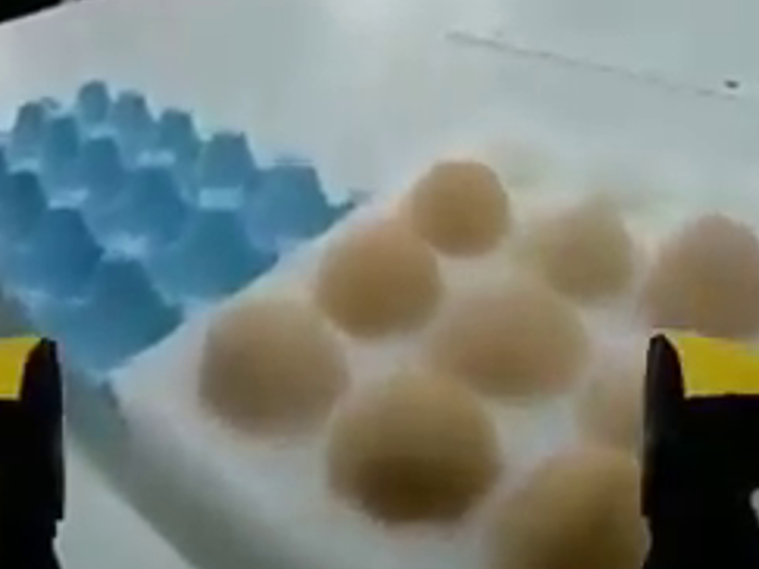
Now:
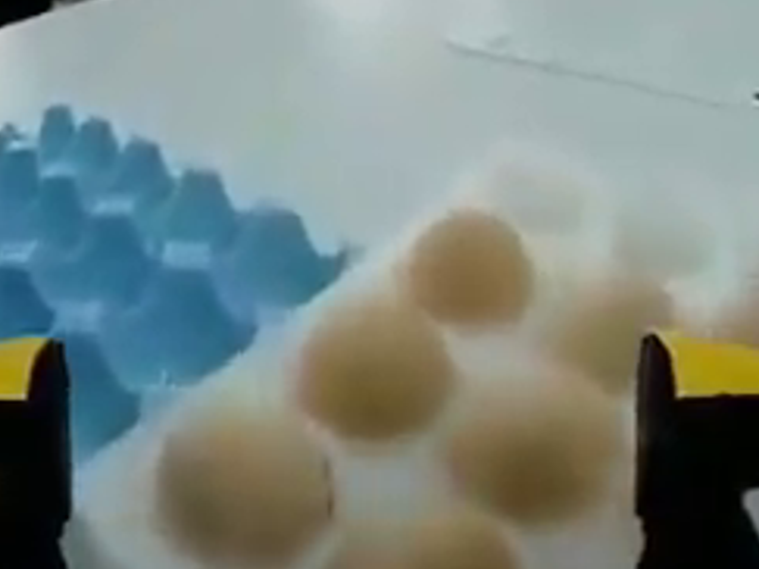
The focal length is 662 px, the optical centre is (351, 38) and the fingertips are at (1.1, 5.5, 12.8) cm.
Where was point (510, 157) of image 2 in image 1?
[501, 129]
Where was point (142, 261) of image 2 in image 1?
[179, 204]
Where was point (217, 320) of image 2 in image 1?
[245, 249]
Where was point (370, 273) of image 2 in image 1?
[374, 212]
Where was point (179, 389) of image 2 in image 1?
[213, 301]
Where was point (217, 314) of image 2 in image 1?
[245, 244]
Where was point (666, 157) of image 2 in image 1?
[645, 136]
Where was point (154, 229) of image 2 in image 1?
[190, 179]
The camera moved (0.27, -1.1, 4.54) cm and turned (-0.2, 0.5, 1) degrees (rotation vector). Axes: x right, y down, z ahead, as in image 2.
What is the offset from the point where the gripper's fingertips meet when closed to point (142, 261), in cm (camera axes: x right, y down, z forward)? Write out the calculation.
Same point in image 1: (179, 204)
Lens distortion: too large to triangulate
Estimated depth ≈ 23.5 cm
Right of the camera ≈ -8.0 cm
Down from the camera ≈ 8.5 cm
From the fingertips = (right, down, depth) - fingertips = (-8.0, 8.5, 23.5) - (1.1, 5.5, 12.8) = (-9.1, 3.0, 10.7) cm
Between the fingers? no
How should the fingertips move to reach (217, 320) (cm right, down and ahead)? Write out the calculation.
Same point in image 1: (245, 249)
Lens distortion: too large to triangulate
Estimated depth ≈ 20.8 cm
Right of the camera ≈ -4.6 cm
Down from the camera ≈ 9.6 cm
From the fingertips = (right, down, depth) - fingertips = (-4.6, 9.6, 20.8) - (1.1, 5.5, 12.8) = (-5.7, 4.1, 8.0) cm
Between the fingers? no
